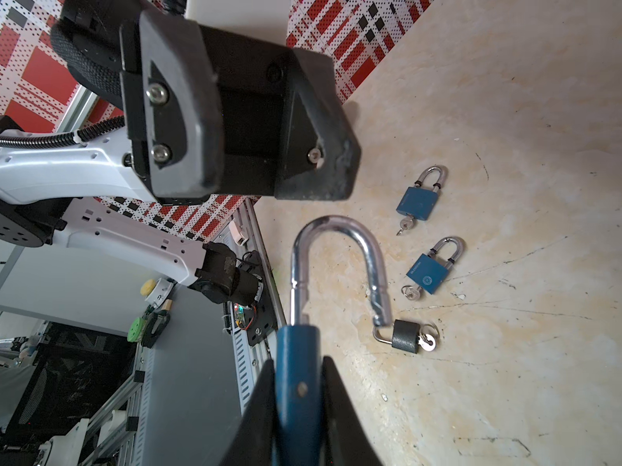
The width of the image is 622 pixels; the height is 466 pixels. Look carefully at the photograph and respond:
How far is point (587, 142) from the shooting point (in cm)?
29.8

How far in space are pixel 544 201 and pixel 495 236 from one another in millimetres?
57

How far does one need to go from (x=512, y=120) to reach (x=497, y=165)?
6.5 cm

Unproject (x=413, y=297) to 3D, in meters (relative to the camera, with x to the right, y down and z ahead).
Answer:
(0.127, 0.076, 0.341)

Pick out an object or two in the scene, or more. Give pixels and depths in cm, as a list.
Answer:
- held blue padlock [297,363]: 7.3 cm
- key [426,342]: 31.0 cm

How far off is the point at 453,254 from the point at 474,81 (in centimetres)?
27.7

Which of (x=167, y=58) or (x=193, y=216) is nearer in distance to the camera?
(x=167, y=58)

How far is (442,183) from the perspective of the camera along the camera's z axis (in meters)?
0.386

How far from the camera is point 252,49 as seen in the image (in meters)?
0.111

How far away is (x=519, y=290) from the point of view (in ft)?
0.926

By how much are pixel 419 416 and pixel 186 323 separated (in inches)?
23.70

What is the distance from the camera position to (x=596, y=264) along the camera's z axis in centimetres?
25.6

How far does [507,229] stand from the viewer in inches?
12.26

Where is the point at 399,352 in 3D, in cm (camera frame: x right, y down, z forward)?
(10.6, 13.6, 33.0)

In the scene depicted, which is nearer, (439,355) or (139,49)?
(139,49)

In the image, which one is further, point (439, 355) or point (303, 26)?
point (303, 26)

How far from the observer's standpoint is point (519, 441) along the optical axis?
0.786ft

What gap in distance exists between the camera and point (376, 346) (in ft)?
1.144
